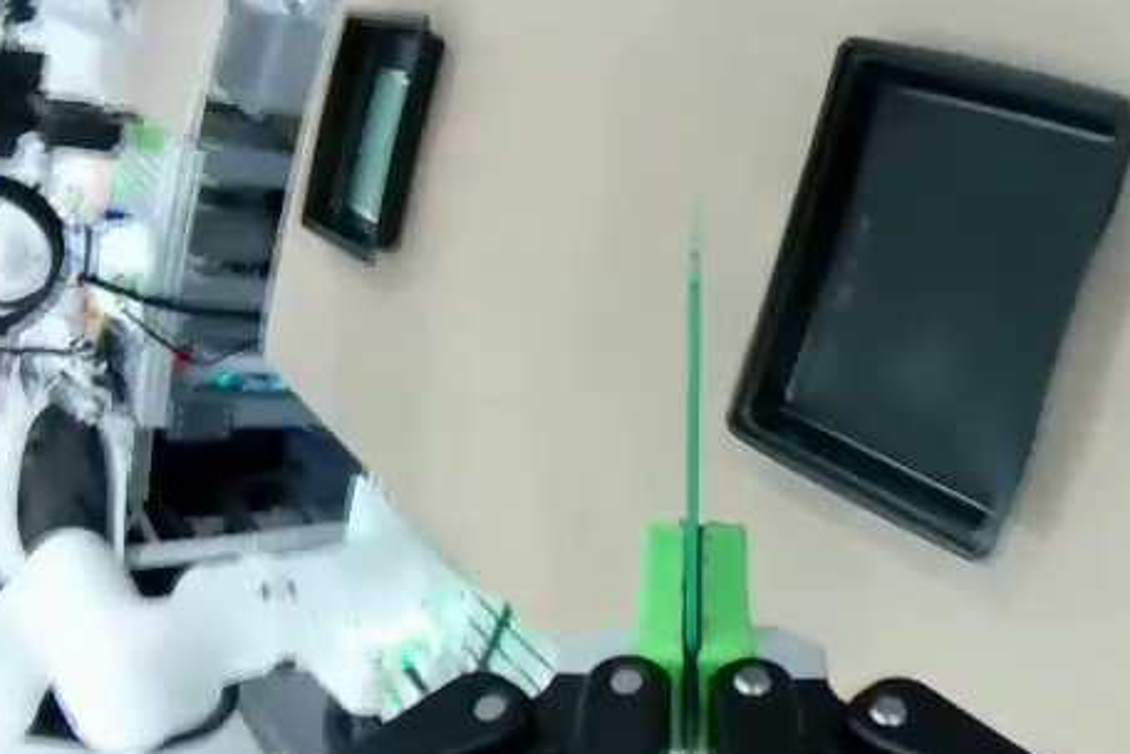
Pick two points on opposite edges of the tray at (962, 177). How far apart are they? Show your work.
Real size ≈ 18.8 cm
Edge pixels: (864, 503), (996, 64)
Apparent size = √((996 − 864)² + (503 − 64)²) = 458 px
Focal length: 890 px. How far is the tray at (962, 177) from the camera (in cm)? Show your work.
Depth = focal length × real size ÷ apparent size = 890 × 18.8 ÷ 458 = 36.5 cm
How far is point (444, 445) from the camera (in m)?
0.613
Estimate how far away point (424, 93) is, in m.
0.624
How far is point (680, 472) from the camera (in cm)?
46.8
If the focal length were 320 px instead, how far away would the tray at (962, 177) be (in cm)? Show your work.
Depth = focal length × real size ÷ apparent size = 320 × 18.8 ÷ 458 = 13.1 cm
